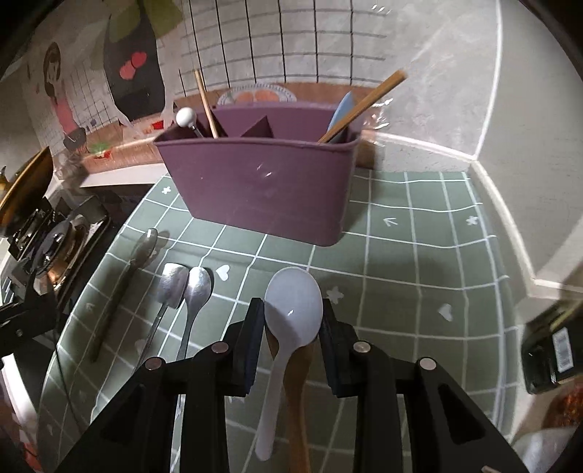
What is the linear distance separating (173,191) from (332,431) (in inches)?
12.90

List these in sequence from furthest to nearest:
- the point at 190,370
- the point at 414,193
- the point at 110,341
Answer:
the point at 414,193 → the point at 110,341 → the point at 190,370

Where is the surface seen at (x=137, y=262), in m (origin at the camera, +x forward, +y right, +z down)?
(0.209, -0.171, 0.017)

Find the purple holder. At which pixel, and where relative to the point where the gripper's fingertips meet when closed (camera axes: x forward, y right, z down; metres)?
[262, 182], offset (0.039, -0.023, -0.087)

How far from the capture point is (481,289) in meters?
0.145

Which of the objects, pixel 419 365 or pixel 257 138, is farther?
pixel 257 138

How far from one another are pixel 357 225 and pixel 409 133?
150mm

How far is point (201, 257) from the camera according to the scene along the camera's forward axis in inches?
8.23

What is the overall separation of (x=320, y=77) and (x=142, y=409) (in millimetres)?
313

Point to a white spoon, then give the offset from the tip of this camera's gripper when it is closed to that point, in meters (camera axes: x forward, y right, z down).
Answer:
[293, 306], offset (-0.018, 0.001, -0.007)

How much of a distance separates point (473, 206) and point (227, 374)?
0.273m

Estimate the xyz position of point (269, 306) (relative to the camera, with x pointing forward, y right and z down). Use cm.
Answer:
(11.3, -1.1, 3.1)

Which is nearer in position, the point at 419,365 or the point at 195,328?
the point at 419,365

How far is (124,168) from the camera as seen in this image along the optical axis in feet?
1.285

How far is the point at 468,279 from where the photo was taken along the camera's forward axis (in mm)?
158

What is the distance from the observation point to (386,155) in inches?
10.08

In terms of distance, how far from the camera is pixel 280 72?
0.216 meters

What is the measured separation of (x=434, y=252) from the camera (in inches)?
7.38

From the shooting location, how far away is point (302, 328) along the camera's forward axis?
101 millimetres
